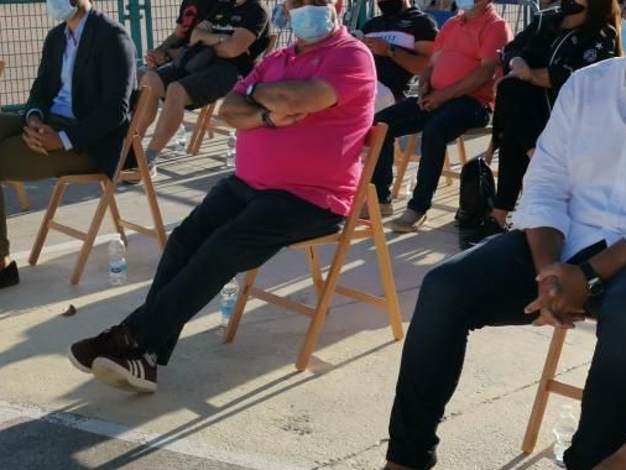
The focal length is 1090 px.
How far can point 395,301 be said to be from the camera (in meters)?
4.70

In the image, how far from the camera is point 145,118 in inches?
214

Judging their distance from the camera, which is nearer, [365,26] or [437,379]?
[437,379]

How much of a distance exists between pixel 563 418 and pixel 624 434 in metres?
0.87

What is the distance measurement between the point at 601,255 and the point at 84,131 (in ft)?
10.1

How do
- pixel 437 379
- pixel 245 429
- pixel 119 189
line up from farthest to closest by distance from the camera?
pixel 119 189, pixel 245 429, pixel 437 379

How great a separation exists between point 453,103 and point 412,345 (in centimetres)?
365

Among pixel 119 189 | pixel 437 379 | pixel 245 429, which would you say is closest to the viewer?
pixel 437 379

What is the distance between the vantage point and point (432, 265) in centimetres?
575

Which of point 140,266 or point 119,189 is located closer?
point 140,266

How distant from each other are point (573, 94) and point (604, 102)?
132mm

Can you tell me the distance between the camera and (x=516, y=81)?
6046 mm

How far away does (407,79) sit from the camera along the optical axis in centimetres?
750

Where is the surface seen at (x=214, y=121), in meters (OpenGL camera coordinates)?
(-0.80, 0.93, -8.94)

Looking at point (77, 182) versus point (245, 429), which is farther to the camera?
point (77, 182)

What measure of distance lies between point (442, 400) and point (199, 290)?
1.18 metres

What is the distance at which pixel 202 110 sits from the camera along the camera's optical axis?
8445 mm

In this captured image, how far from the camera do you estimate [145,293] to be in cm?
536

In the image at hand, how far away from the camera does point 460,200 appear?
633 centimetres

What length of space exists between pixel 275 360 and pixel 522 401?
1047 millimetres

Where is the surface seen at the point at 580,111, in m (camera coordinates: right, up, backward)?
(0.87, 0.40, -3.48)

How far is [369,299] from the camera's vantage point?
15.4 feet

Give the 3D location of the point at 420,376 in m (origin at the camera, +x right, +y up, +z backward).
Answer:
(0.31, -0.41, -3.19)
